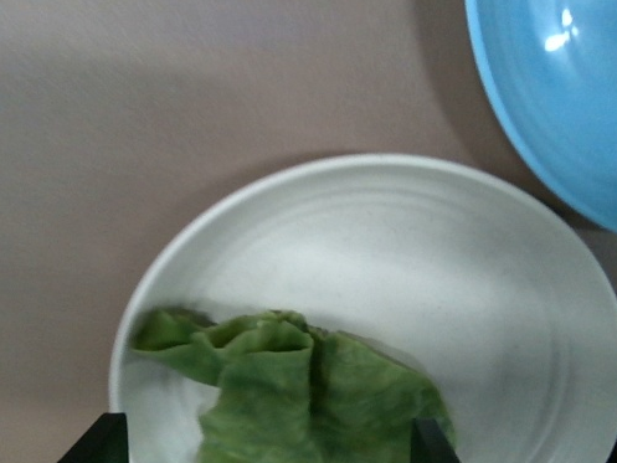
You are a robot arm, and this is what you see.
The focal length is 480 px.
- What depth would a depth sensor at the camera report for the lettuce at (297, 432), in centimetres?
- Roughly 19.1 cm
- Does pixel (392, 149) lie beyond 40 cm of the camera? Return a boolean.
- False
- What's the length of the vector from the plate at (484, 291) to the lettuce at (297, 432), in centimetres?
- Roughly 9.4 cm
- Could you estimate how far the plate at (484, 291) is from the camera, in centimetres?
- Roughly 19.0 cm
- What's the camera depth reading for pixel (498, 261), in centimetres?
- Roughly 18.4 cm
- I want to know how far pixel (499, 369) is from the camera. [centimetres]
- Roughly 20.0 cm
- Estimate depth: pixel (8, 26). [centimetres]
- Roughly 17.1 cm
